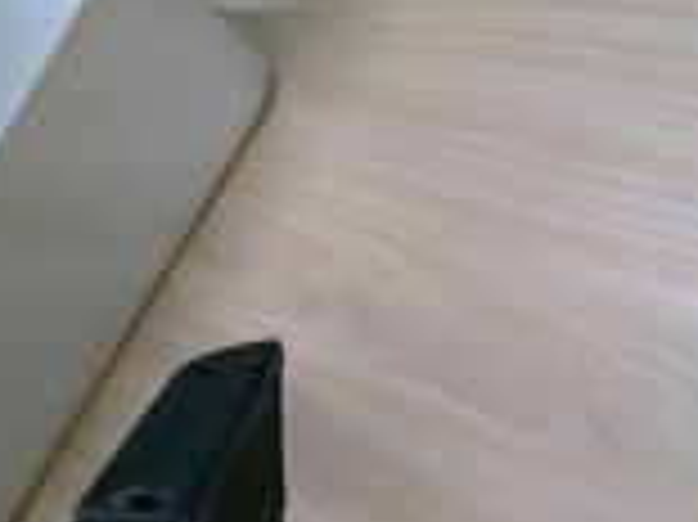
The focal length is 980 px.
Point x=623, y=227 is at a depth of 273 mm.
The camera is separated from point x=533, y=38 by 343 mm.
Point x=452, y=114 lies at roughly 354 mm from the camera.
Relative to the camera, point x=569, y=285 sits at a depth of 276 mm.
